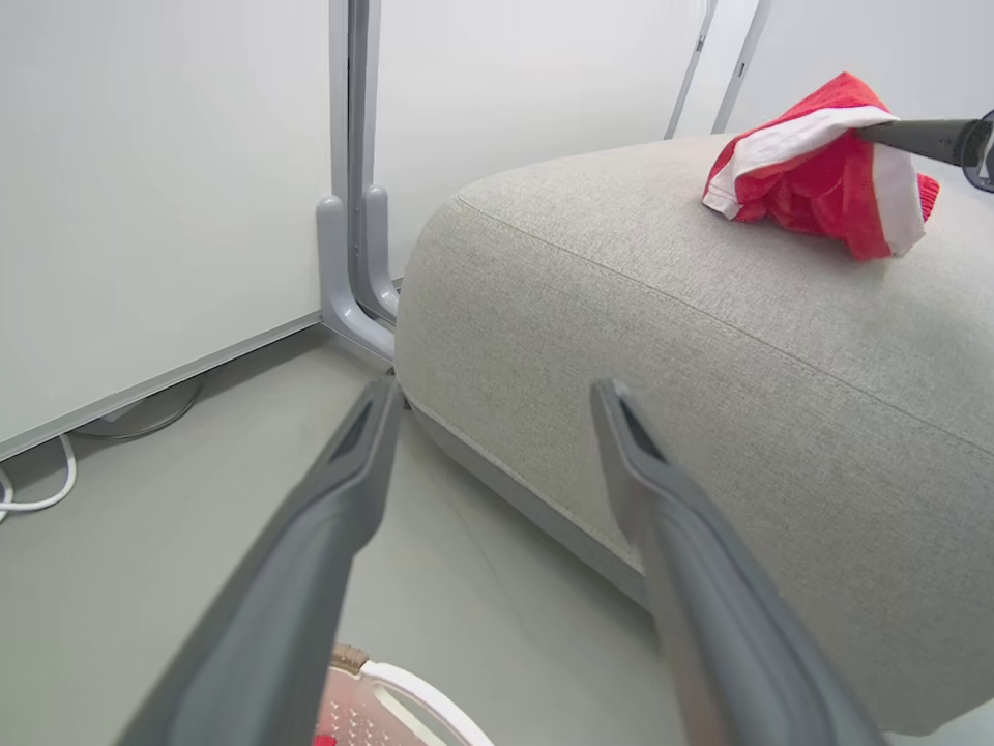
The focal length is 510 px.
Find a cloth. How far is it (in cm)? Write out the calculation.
Pixel: (800, 174)
Endpoints: (774, 120), (863, 260)
Size in the image = √((863 - 774)² + (260 - 120)²) = 166 px
Actual size ≈ 12.1 cm
Distance from the camera = focal length × actual size / size in the image = 510 × 12.1 / 166 = 37.2 cm
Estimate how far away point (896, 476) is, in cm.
28.0
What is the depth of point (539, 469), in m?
0.448
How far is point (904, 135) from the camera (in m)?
0.298
